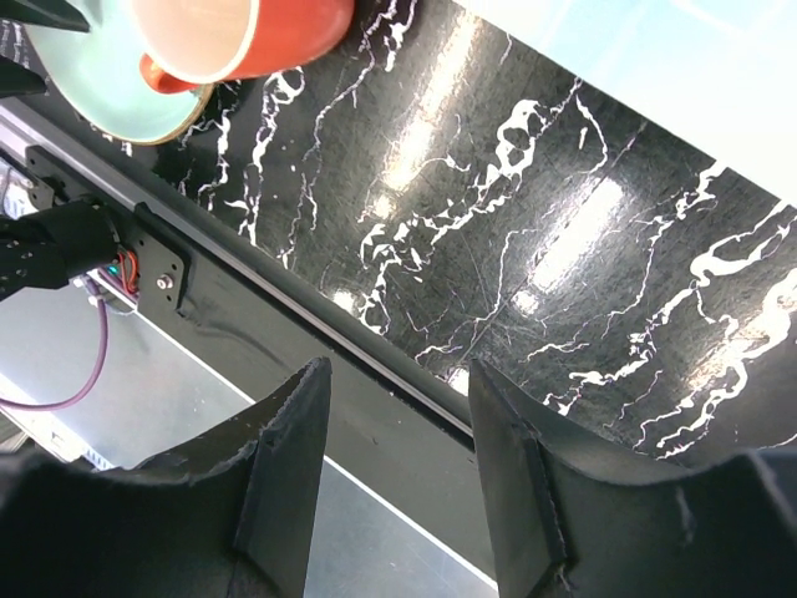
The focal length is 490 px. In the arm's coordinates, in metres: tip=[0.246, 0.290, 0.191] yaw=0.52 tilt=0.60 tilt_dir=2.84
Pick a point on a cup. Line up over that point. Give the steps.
Cup: pixel (201, 42)
Going straight down, the gripper lands at: (526, 220)
Offset right in the picture: about -0.145 m
Offset up in the picture: about 0.097 m
Picture right, in the arm's axes = (cos(yaw), sin(yaw)) = (cos(0.52), sin(0.52)) = (0.868, 0.497)
Picture up, in the arm's axes = (-sin(yaw), cos(yaw)) = (-0.497, 0.868)
Move = offset right * picture right + offset up * picture up = -0.145 * (0.868, 0.497) + 0.097 * (-0.497, 0.868) = (-0.174, 0.012) m
New position = tip + move = (0.246, 0.290) + (-0.174, 0.012) = (0.072, 0.302) m
Distance to move = sqrt((-0.174)^2 + 0.012^2) = 0.174 m
Lined up to begin with (within 0.02 m)? 0.174 >= 0.02, so no
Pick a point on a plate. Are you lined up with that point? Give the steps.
Plate: pixel (92, 67)
Going straight down, the gripper lands at: (526, 220)
Offset right in the picture: about -0.343 m
Offset up in the picture: about 0.090 m
Picture right, in the arm's axes = (cos(yaw), sin(yaw)) = (cos(0.52), sin(0.52)) = (0.868, 0.497)
Picture up, in the arm's axes = (-sin(yaw), cos(yaw)) = (-0.497, 0.868)
Move = offset right * picture right + offset up * picture up = -0.343 * (0.868, 0.497) + 0.090 * (-0.497, 0.868) = (-0.342, -0.092) m
New position = tip + move = (0.246, 0.290) + (-0.342, -0.092) = (-0.096, 0.198) m
Distance to move = sqrt((-0.342)^2 + (-0.092)^2) = 0.354 m
Lined up (within 0.02 m)? 0.354 >= 0.02, so no
